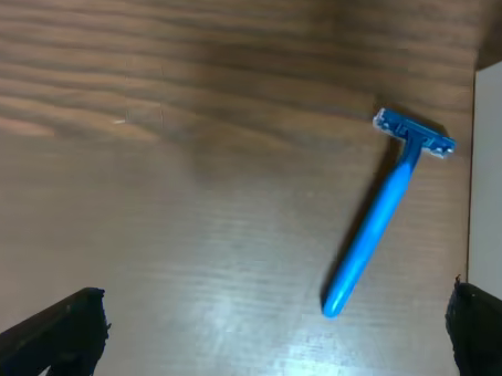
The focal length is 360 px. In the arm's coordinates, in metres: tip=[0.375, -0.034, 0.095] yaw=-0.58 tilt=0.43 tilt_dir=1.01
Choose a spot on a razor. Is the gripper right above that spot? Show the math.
Razor: at (400, 126)
Spot straight below the gripper: (269, 234)
Offset right in the picture ≈ 0.068 m
Offset up in the picture ≈ 0.059 m
Picture right, in the arm's axes = (cos(yaw), sin(yaw)) = (cos(-0.58), sin(-0.58)) = (0.836, -0.548)
Picture up, in the arm's axes = (-sin(yaw), cos(yaw)) = (0.548, 0.836)
Move = offset right × picture right + offset up × picture up = 0.068 × (0.836, -0.548) + 0.059 × (0.548, 0.836) = (0.089, 0.012) m
Target = tip + move = (0.375, -0.034) + (0.089, 0.012) = (0.464, -0.022) m
Length of the move = √(0.089² + 0.012²) = 0.090 m
Lined up (within 0.02 m)? 0.090 ≥ 0.02, so no
